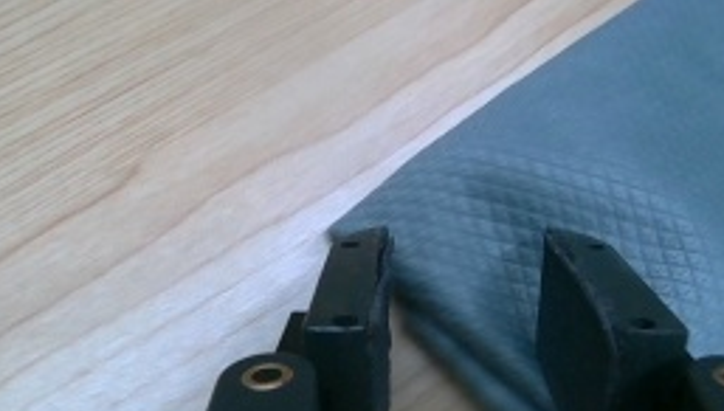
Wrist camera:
**Tell me the distance from the camera to the cloth at (x=654, y=190). Answer in a sentence. (Use "None" if it's out of view.)**
The photo places the cloth at (x=654, y=190) at a depth of 10.3 centimeters.

**Find the depth of the point at (x=435, y=280). Answer in a sentence.**
The camera is separated from the point at (x=435, y=280) by 9.7 centimeters.

**Distance from camera: which is greater, the point at (x=269, y=94) or the point at (x=525, y=294)? Answer in a sentence.**
Comparing how far the point at (x=269, y=94) and the point at (x=525, y=294) are from the camera, the farther is the point at (x=269, y=94).

